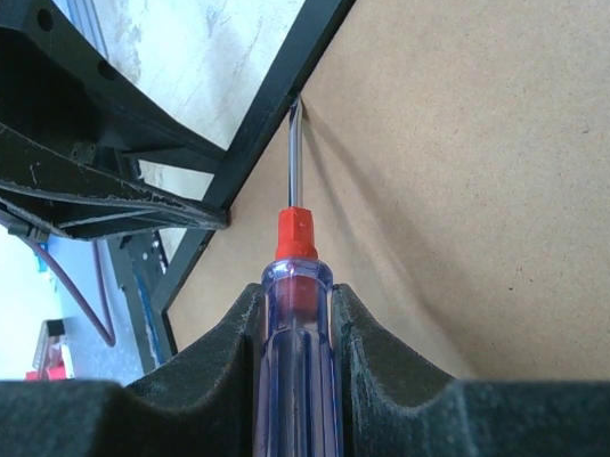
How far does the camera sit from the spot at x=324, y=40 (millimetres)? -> 187
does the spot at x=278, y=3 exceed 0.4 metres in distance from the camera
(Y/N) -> N.
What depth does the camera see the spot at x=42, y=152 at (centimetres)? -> 19.0
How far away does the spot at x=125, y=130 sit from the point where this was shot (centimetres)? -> 23.5
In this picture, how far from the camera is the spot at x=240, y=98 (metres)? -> 0.282
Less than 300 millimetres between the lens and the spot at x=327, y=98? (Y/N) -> Y.
